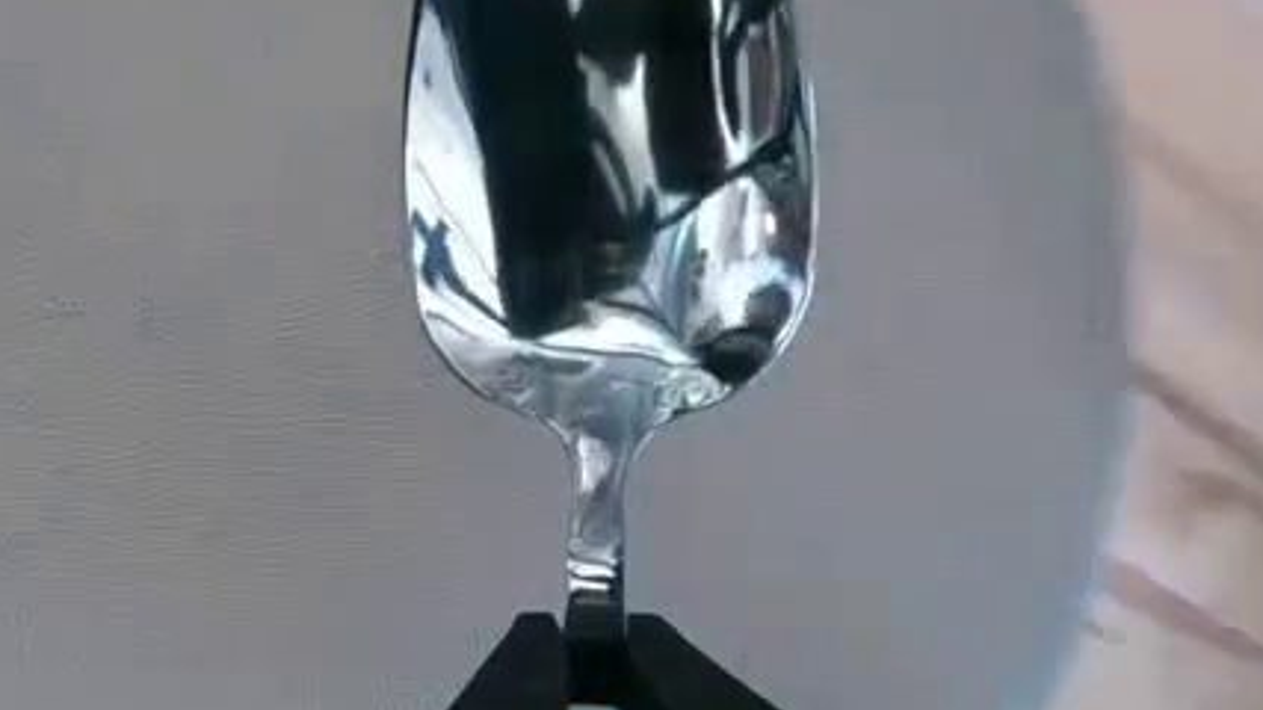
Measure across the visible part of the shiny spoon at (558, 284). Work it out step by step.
True size ≈ 4.3 cm
Edges: (415, 284), (808, 284)
Apparent size = 808 - 415 = 393 px
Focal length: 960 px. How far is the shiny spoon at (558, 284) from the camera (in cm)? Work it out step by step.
Depth = focal length * true size / apparent size = 960 * 4.3 / 393 = 10.5 cm
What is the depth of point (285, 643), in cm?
20.0
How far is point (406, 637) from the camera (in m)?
0.206
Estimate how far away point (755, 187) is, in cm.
10.2
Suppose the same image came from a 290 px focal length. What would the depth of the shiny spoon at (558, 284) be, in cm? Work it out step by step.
Depth = focal length * true size / apparent size = 290 * 4.3 / 393 = 3.2 cm
